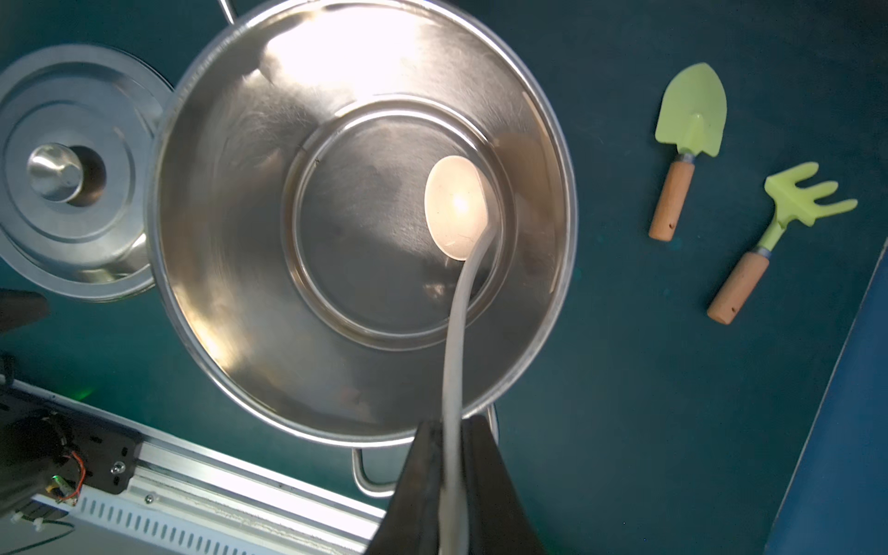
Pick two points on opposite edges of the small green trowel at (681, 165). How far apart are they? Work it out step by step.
Physical span ≈ 19.2 cm
Endpoints: (665, 240), (704, 63)
Apparent span = √((704 − 665)² + (240 − 63)²) = 181 px
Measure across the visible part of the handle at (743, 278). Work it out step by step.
Physical span ≈ 9.4 cm
Endpoints: (715, 320), (764, 248)
Apparent span = √((764 − 715)² + (320 − 248)²) = 87 px
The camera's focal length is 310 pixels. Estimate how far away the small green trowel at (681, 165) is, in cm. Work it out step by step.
Distance = focal length × physical span / apparent span = 310 × 19.2 / 181 = 32.9 cm
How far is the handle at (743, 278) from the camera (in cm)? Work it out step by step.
Distance = focal length × physical span / apparent span = 310 × 9.4 / 87 = 33.5 cm
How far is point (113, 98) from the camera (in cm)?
32.7
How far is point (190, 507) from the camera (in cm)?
36.9
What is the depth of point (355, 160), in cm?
34.7
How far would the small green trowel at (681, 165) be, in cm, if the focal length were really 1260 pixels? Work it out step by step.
Distance = focal length × physical span / apparent span = 1260 × 19.2 / 181 = 133.7 cm
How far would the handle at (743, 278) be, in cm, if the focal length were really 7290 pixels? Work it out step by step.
Distance = focal length × physical span / apparent span = 7290 × 9.4 / 87 = 787.7 cm
